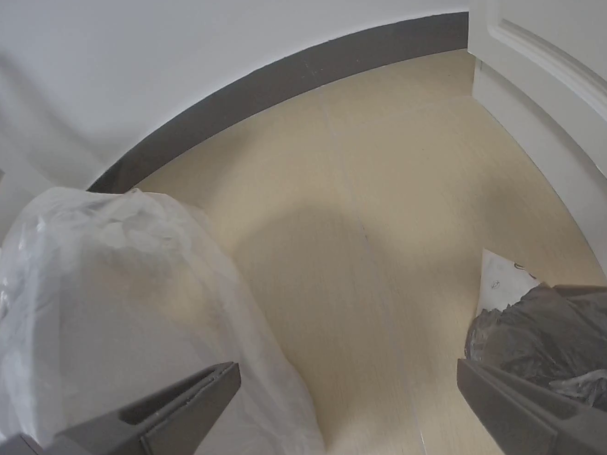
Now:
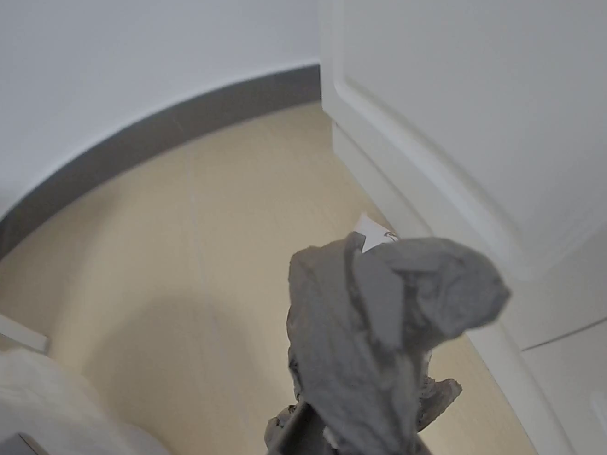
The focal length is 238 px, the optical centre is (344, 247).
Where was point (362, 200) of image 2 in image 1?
[508, 143]
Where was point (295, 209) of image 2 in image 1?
[444, 145]
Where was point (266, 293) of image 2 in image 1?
[423, 218]
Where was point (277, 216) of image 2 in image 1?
[427, 150]
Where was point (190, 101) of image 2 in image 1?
[323, 46]
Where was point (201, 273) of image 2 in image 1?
[353, 197]
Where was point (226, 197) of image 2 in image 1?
[371, 133]
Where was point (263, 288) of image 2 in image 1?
[419, 213]
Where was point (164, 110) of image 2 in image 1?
[297, 55]
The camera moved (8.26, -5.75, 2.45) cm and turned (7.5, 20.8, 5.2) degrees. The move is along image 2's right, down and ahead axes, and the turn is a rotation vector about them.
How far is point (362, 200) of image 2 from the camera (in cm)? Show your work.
In image 1: (508, 143)
Lens distortion: too large to triangulate
Depth ≈ 36.2 cm
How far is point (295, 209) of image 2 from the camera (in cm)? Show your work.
In image 1: (444, 145)
Lens distortion: too large to triangulate
Depth ≈ 35.0 cm
